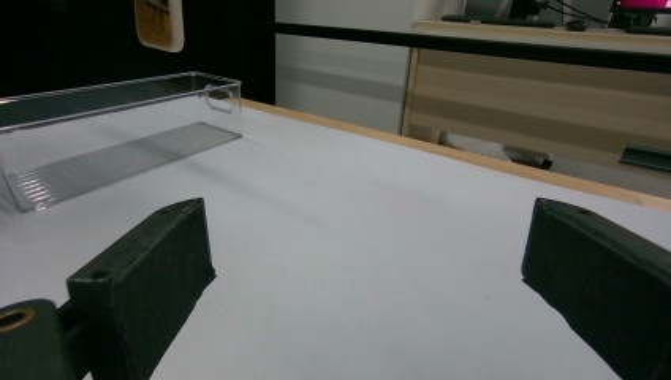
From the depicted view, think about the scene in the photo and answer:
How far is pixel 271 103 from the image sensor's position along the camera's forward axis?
1675mm

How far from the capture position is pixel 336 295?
22.4 cm

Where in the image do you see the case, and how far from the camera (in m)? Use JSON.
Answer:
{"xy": [159, 24], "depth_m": 0.328}

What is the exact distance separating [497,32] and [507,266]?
4.170ft

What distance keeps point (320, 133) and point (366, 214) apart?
0.719ft

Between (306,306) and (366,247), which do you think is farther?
(366,247)

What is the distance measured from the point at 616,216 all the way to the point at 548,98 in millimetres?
1112

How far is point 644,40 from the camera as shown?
3.362 feet

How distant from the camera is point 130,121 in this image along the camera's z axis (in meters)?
0.35

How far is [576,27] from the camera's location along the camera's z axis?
1.20 meters

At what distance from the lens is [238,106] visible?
0.45 m

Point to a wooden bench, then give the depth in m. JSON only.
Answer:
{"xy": [554, 87], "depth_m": 1.216}

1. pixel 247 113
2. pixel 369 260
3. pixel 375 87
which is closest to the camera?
pixel 369 260

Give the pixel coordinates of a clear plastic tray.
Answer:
(119,125)

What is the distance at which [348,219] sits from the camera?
303mm

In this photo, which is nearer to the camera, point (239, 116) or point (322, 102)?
point (239, 116)

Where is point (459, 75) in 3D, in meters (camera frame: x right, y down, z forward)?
(0.501, -0.458, 1.374)

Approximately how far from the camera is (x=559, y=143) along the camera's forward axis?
128.7 centimetres

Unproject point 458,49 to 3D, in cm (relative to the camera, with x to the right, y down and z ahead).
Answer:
(37.4, -42.3, 103.8)

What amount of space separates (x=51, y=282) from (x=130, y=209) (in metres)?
0.09
